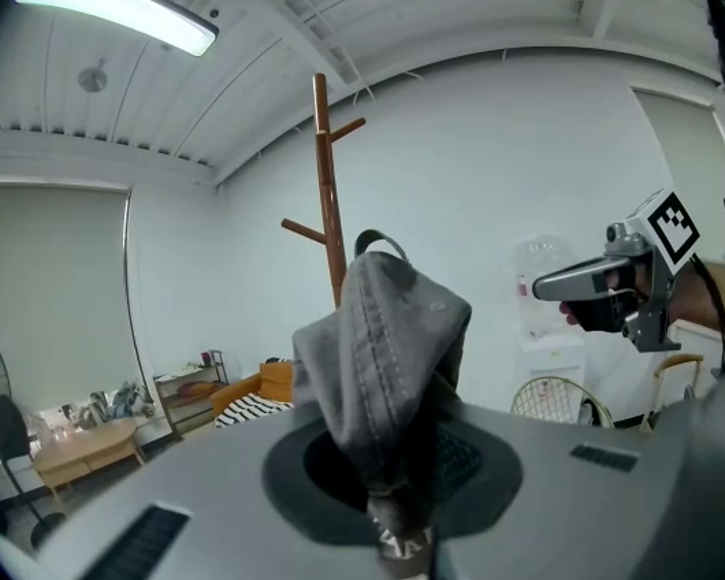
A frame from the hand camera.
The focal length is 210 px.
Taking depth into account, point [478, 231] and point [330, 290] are one hundred six centimetres apart.
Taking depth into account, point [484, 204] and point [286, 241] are one hundred fifty-one centimetres apart.
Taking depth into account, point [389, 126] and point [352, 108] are forty-three centimetres apart.
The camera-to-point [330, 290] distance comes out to one hundred fifty-one centimetres.
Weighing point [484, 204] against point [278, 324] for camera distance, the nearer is point [484, 204].
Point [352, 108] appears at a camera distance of one hundred thirty-six centimetres.
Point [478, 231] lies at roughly one hundred two centimetres from the camera.
